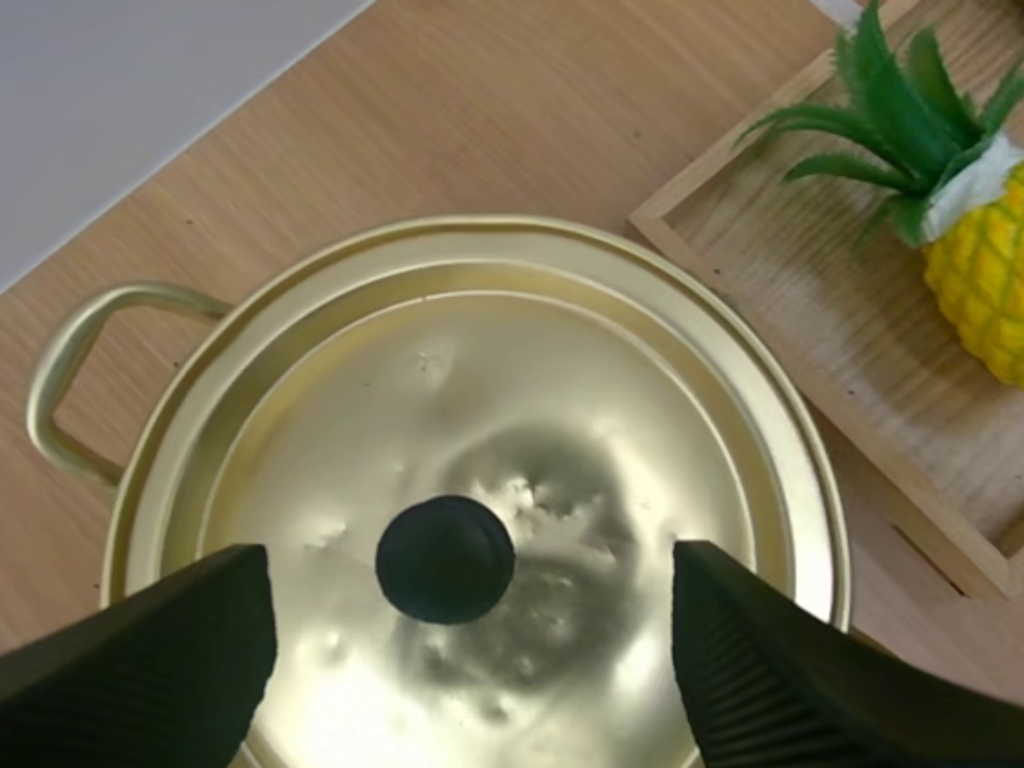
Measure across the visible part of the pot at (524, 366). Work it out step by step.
Real size ≈ 16.9 cm
Edges: (111, 525), (843, 525)
Size in pixels = 843 - 111 = 732 px
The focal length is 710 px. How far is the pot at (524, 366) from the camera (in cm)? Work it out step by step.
Distance = focal length * real size / size in pixels = 710 * 16.9 / 732 = 16.4 cm
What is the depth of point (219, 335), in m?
0.173
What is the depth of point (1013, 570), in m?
0.199
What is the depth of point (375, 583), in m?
0.158
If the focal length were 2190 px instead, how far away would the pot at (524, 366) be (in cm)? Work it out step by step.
Distance = focal length * real size / size in pixels = 2190 * 16.9 / 732 = 50.6 cm
